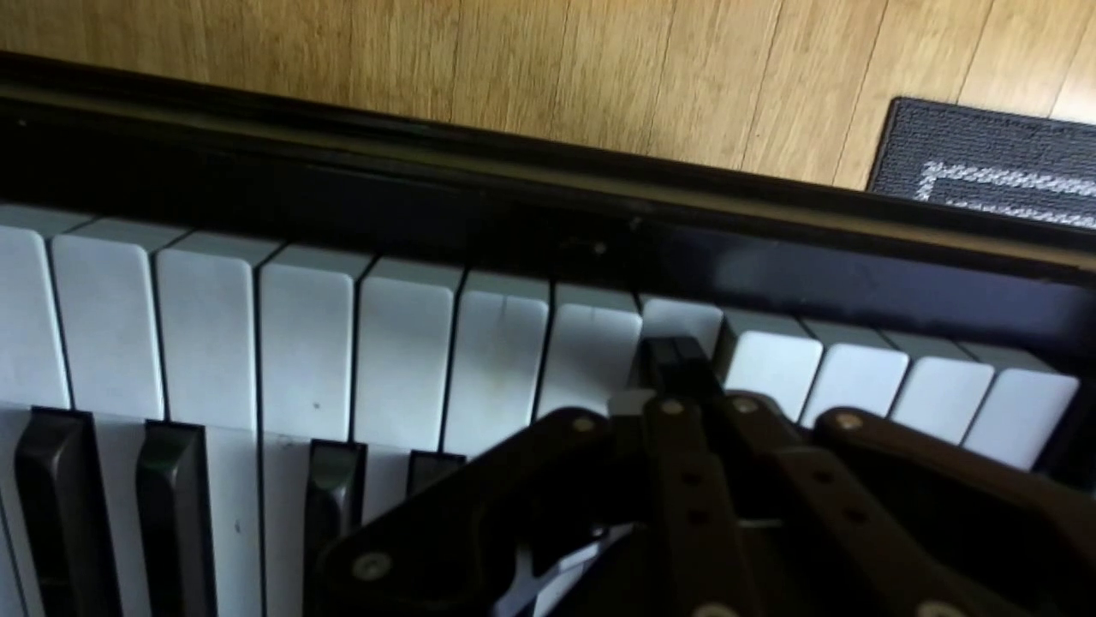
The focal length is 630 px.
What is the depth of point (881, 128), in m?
0.84
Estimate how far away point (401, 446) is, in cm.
17.0
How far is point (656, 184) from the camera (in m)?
0.19
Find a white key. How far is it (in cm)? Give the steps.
Position in the image: (503, 301)
Endpoints: (453, 361), (538, 372)
Span in pixels = sqrt((538 - 453)^2 + (372 - 361)^2) = 86 px
True span ≈ 2.2 cm
Distance from the camera = focal length * true span / span in pixels = 630 * 2.2 / 86 = 16.1 cm
